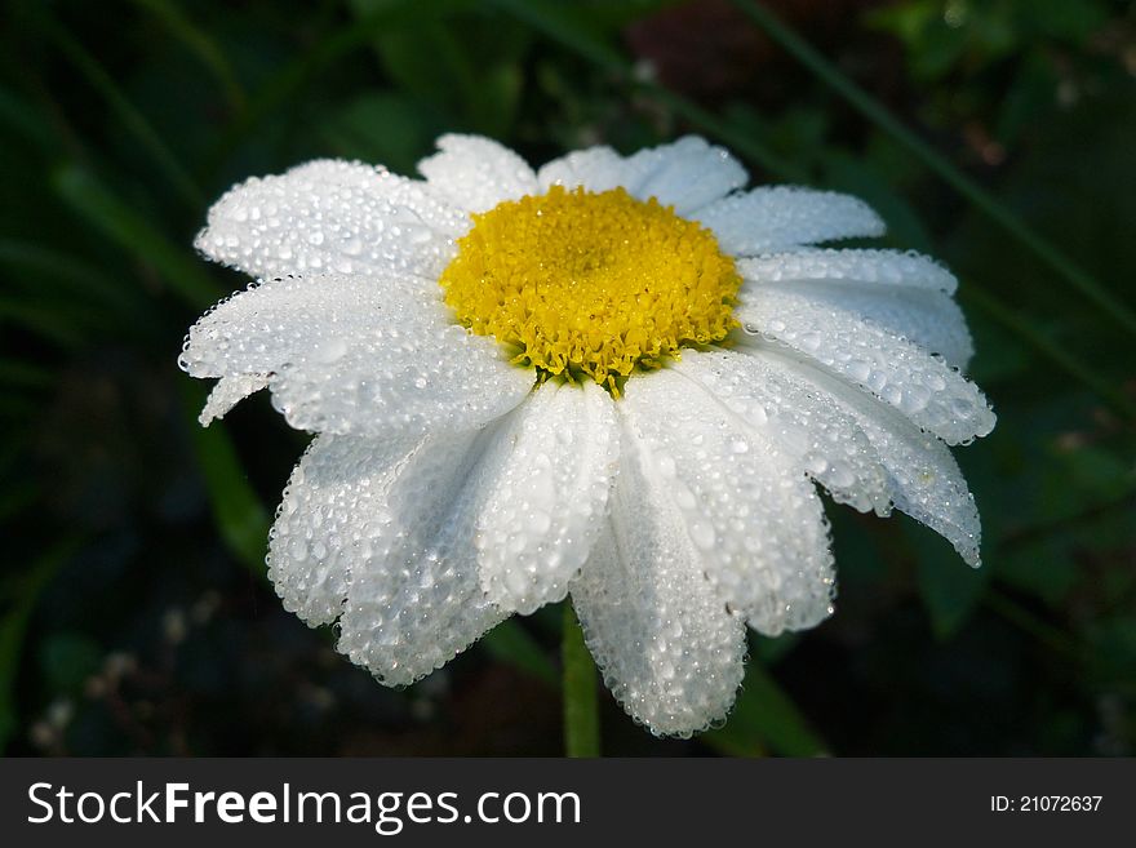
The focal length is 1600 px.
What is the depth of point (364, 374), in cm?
11.1
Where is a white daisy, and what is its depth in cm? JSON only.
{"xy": [581, 400], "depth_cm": 11.6}
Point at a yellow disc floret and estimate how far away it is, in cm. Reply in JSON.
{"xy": [590, 282], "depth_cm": 12.4}
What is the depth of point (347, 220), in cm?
12.8
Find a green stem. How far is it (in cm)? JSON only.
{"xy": [578, 691], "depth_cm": 12.9}
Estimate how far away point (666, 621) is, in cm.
11.2
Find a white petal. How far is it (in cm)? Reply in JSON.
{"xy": [356, 356], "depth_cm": 11.2}
